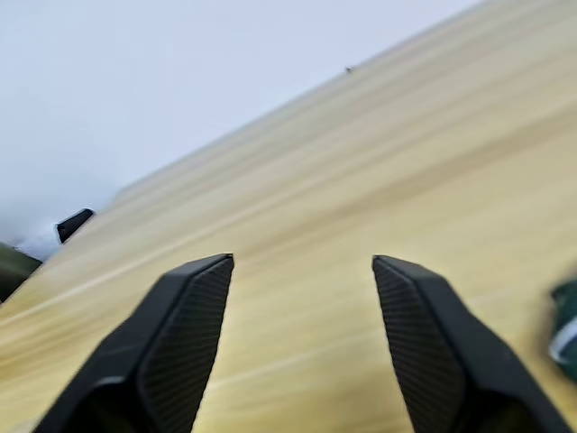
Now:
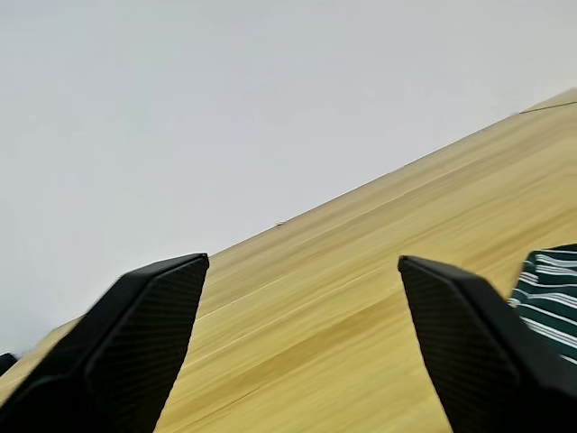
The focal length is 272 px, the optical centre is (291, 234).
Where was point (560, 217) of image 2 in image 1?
out of view
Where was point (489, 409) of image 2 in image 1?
on the gripper
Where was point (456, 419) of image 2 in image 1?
on the gripper
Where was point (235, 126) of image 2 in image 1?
out of view
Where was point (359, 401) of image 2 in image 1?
[552, 247]
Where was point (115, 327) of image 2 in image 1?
on the gripper
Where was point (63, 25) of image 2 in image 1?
out of view
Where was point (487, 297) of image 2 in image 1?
on the gripper
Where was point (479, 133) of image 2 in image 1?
out of view
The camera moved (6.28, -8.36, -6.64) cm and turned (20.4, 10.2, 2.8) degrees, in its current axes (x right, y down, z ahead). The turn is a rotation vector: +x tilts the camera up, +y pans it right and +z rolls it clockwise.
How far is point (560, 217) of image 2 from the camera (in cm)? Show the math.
Match in image 1: out of view, so can't triangulate
Depth ≈ 35.3 cm
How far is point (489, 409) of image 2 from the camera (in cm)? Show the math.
Match in image 1: it moves with the camera, so can't triangulate
Depth ≈ 5.3 cm
